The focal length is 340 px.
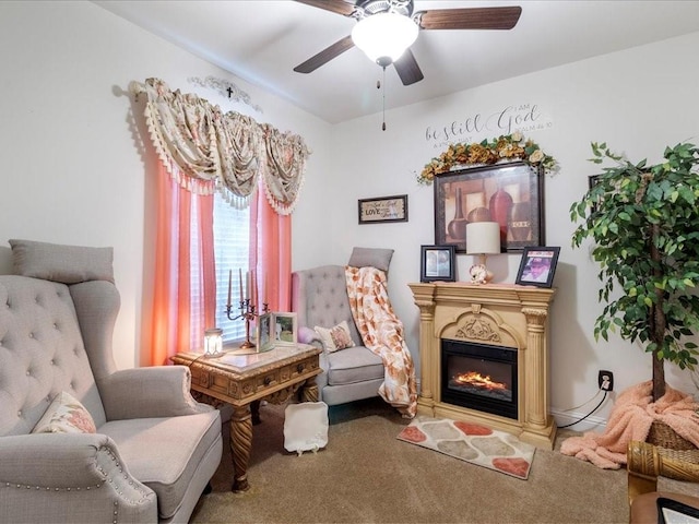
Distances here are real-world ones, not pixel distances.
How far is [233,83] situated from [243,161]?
0.67m

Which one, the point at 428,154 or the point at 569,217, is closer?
the point at 569,217

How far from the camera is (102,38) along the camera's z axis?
195cm

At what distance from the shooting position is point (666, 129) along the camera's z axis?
2229mm

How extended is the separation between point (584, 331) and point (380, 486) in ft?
5.93

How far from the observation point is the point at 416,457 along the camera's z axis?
7.09 ft

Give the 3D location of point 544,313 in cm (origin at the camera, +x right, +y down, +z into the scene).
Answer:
(131, 35, 230)

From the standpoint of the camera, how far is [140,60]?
211 cm

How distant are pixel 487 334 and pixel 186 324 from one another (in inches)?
84.4

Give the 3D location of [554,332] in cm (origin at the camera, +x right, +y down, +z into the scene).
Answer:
(155, 53, 260)

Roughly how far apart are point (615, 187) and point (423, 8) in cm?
155

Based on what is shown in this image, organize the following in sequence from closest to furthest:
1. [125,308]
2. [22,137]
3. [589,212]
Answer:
1. [22,137]
2. [125,308]
3. [589,212]

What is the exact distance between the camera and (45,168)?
1.75 m

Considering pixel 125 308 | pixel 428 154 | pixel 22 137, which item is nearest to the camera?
pixel 22 137

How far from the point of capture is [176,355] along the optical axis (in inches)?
85.0

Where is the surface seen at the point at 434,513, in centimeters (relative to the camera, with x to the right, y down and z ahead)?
(42, 124, 169)

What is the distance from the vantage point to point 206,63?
97.6 inches

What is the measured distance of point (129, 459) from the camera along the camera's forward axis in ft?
4.34

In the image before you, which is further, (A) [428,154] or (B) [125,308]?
(A) [428,154]

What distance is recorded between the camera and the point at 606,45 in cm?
229

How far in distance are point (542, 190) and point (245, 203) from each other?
2.28 meters

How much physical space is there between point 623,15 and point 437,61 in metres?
1.07
